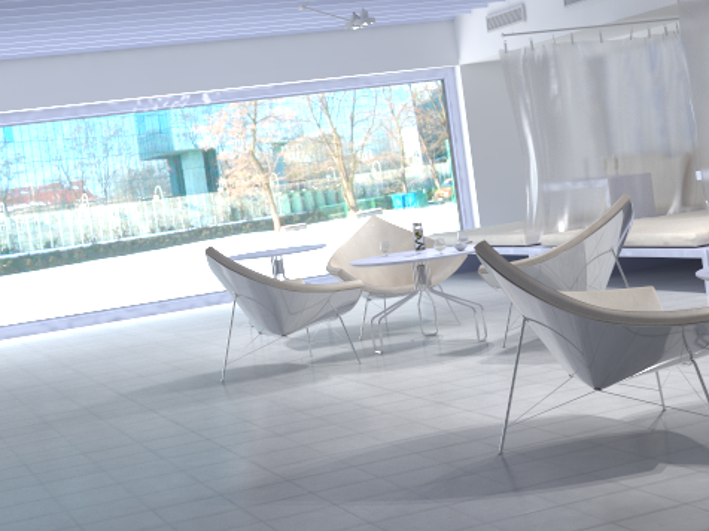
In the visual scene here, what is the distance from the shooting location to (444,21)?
1312 centimetres

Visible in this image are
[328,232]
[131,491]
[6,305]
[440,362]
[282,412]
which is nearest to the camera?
[131,491]

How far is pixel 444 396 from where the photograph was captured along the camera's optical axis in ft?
19.7

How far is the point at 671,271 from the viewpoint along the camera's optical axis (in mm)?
10130

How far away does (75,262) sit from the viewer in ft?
44.5

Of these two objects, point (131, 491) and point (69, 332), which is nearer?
point (131, 491)

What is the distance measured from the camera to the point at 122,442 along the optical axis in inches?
231

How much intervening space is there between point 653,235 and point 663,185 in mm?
2112

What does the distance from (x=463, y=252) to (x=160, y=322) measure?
4.64 meters

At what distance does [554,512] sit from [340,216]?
1088cm

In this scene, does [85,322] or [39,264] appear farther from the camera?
[39,264]

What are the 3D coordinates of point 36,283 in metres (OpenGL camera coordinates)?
(-3.24, -0.18, -13.42)

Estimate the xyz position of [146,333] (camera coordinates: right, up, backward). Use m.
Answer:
(-1.67, -0.55, -10.57)

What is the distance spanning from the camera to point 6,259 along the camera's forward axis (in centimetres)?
1330

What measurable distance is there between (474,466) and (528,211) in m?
5.98

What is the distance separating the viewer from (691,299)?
8.28 metres

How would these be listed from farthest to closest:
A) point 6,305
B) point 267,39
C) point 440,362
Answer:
point 6,305, point 267,39, point 440,362

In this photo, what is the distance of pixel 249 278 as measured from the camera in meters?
7.16

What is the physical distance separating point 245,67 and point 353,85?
3.84 ft

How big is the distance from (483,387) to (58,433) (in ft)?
6.69

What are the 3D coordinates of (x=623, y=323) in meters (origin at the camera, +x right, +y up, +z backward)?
(0.87, -0.19, -4.28)

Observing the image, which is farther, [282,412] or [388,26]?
[388,26]

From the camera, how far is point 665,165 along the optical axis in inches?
426
